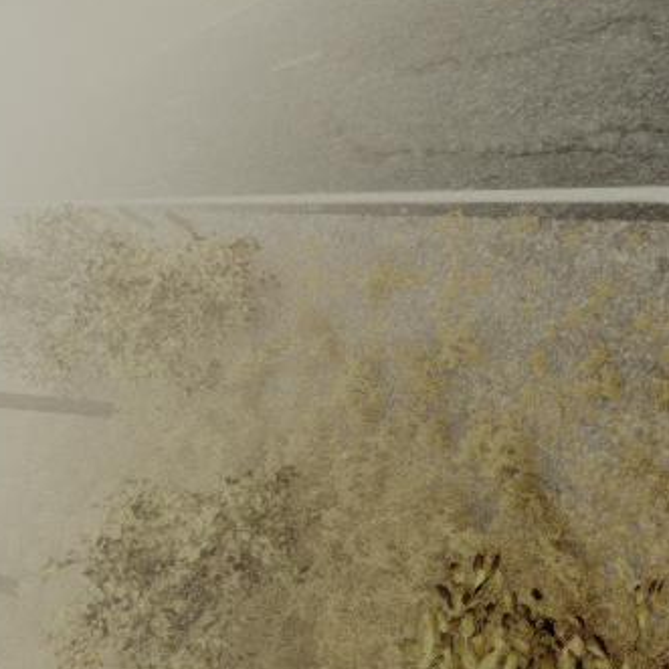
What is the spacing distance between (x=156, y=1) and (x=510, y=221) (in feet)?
103

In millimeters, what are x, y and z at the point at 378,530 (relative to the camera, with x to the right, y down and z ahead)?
(577, 2183, 7905)

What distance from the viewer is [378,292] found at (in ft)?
30.3

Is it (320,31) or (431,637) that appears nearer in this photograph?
(431,637)

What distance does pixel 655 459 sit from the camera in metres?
5.45

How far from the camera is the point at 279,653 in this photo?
303 inches

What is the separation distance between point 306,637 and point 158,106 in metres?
18.7

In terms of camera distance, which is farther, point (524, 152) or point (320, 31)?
point (320, 31)

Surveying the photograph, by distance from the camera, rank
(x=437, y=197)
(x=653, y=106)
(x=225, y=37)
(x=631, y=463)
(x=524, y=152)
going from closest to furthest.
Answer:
(x=631, y=463), (x=653, y=106), (x=524, y=152), (x=437, y=197), (x=225, y=37)

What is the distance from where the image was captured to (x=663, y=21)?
662 cm

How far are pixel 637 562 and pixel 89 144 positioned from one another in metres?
27.3

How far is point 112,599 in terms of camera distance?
282 inches

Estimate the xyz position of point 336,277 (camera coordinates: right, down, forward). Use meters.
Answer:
(0.08, -0.93, 10.05)

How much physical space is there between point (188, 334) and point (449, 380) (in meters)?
4.39

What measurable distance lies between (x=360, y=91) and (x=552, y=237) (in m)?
5.98

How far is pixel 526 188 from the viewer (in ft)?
24.7

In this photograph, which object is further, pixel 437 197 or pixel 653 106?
pixel 437 197

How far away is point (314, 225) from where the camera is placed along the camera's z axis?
37.5 feet

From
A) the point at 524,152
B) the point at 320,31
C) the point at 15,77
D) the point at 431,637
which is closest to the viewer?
the point at 431,637

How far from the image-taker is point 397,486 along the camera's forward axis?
781cm
